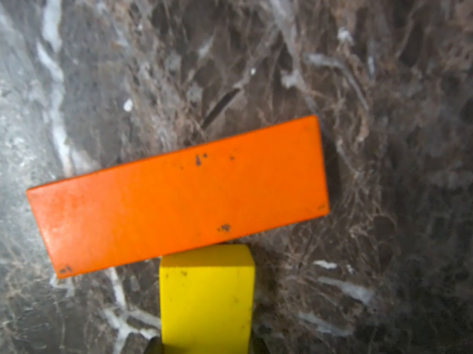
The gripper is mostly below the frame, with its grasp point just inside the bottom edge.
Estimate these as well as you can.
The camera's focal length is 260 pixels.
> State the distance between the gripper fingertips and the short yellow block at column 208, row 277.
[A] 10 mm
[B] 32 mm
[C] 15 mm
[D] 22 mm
[B] 32 mm
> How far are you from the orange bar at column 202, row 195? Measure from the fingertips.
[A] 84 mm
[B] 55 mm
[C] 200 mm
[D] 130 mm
[B] 55 mm
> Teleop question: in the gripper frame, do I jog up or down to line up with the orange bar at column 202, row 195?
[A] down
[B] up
[B] up
